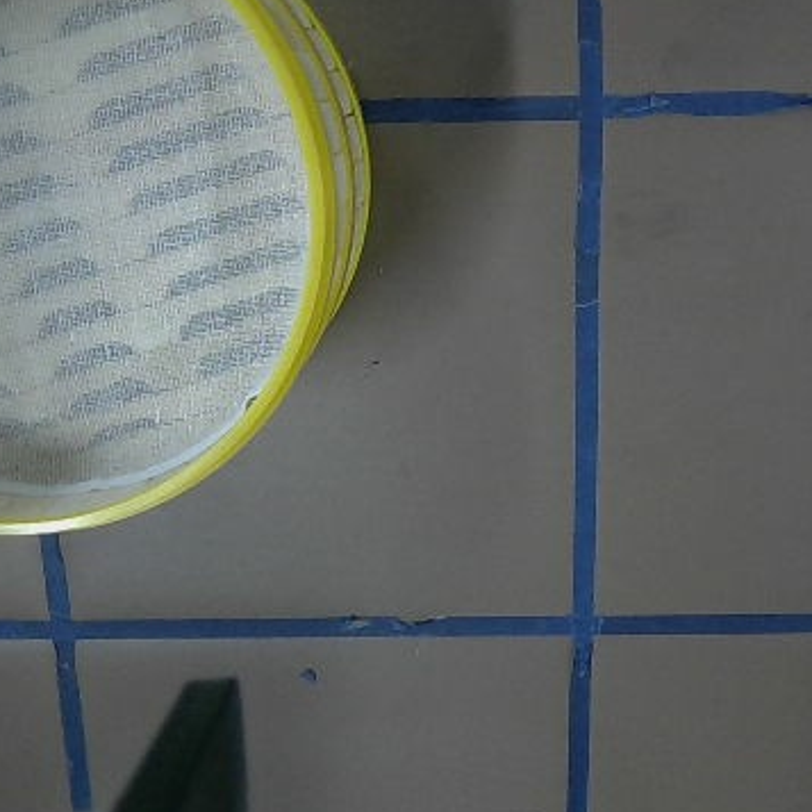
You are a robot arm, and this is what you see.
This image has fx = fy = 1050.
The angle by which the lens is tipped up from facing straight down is 19°.
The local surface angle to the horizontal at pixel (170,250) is 14°.
